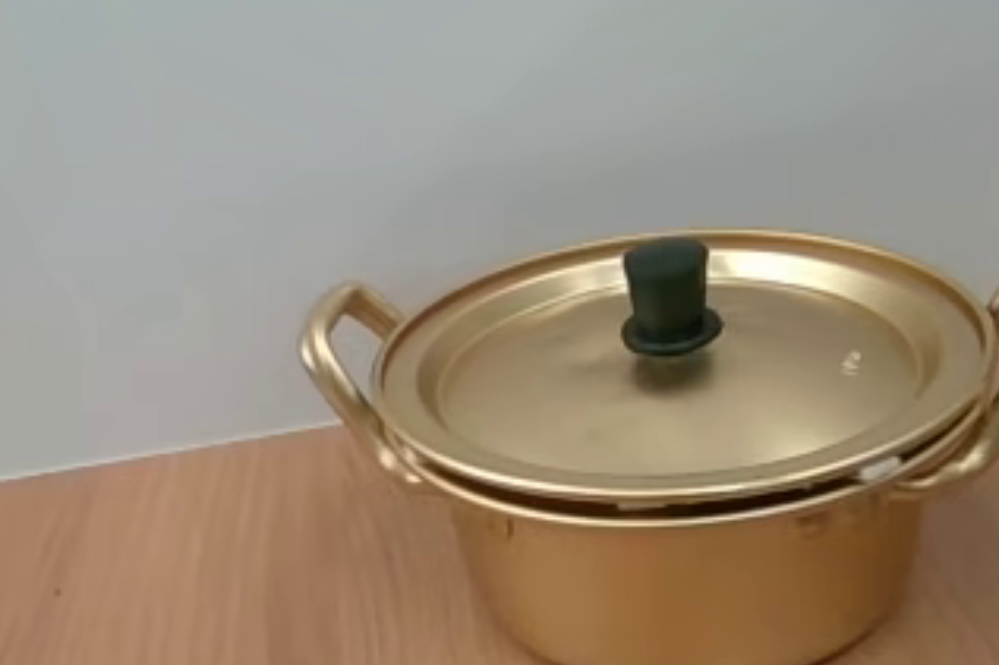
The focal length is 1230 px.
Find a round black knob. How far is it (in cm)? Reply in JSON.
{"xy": [675, 323], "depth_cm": 33.4}
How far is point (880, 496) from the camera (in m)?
0.29
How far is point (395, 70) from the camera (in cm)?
43.7
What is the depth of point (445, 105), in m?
0.44
